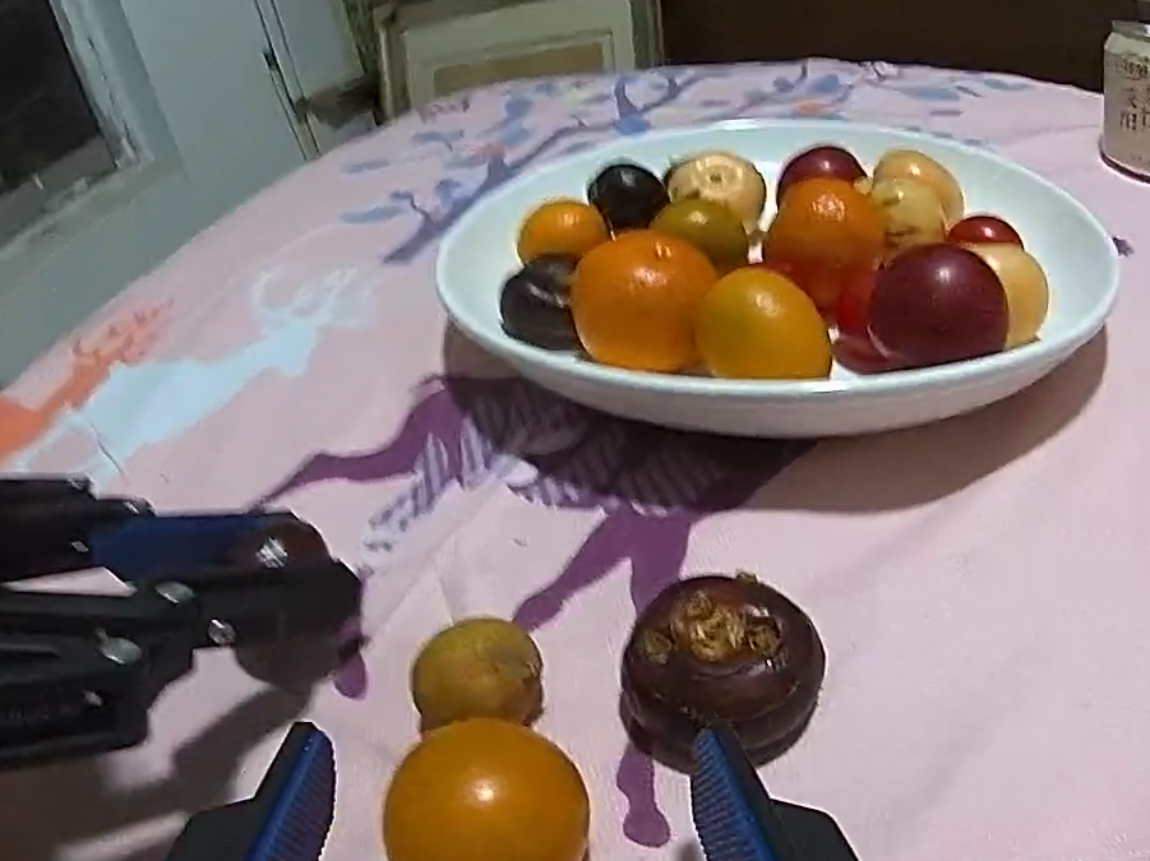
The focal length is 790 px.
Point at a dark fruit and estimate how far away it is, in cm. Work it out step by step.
Location: (719, 652)
Edge pixels: (620, 675), (822, 667)
Size in the image = √((822 − 620)² + (675 − 667)²) = 202 px
Real size ≈ 4.1 cm
Depth = focal length × real size ÷ size in the image = 790 × 4.1 ÷ 202 = 16.0 cm
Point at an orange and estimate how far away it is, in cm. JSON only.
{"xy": [485, 808], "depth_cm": 12.6}
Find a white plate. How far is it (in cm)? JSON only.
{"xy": [1081, 260], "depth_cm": 21.0}
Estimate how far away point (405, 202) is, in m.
0.462
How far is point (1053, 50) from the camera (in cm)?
82.8
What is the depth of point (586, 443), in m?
0.239
